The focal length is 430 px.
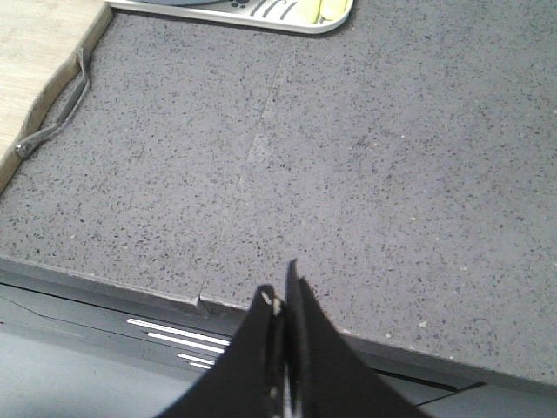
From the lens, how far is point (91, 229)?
30.7cm

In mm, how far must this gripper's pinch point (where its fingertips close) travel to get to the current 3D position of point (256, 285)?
166

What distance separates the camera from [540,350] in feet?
0.826

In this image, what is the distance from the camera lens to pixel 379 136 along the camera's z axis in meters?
0.333

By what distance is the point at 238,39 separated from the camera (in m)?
0.394

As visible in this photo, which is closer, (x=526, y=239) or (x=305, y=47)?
(x=526, y=239)

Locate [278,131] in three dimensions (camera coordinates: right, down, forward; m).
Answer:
(0.003, -0.053, 0.340)

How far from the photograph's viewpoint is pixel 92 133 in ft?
1.150

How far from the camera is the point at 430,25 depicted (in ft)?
1.288

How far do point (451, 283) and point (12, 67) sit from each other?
388 millimetres

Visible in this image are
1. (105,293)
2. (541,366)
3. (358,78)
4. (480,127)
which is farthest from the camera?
(358,78)

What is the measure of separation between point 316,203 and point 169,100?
15.7 cm

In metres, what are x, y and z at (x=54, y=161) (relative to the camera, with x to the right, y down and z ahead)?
(-0.174, -0.029, 0.339)

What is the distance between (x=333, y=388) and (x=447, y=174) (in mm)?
276

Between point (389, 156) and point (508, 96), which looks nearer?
point (389, 156)

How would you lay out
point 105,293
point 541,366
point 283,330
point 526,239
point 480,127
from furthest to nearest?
point 480,127
point 105,293
point 526,239
point 541,366
point 283,330

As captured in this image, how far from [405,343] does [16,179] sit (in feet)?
0.995

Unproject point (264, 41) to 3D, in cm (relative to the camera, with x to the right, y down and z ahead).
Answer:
(-1.1, -14.3, 39.1)

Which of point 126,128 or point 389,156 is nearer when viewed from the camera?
point 389,156

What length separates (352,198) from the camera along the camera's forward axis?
30.7cm

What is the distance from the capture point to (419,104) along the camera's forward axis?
0.348 m

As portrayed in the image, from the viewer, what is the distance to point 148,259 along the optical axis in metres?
0.294

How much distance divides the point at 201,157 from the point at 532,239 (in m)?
0.239

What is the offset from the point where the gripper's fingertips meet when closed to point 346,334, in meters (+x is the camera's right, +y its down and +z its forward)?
(0.040, 0.051, 0.146)

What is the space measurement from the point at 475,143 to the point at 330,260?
147 mm

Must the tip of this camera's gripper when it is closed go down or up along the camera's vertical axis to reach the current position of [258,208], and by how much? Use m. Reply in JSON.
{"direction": "up", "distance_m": 0.025}

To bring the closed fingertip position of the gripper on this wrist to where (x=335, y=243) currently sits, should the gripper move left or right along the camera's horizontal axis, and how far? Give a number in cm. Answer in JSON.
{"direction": "right", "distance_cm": 3.8}
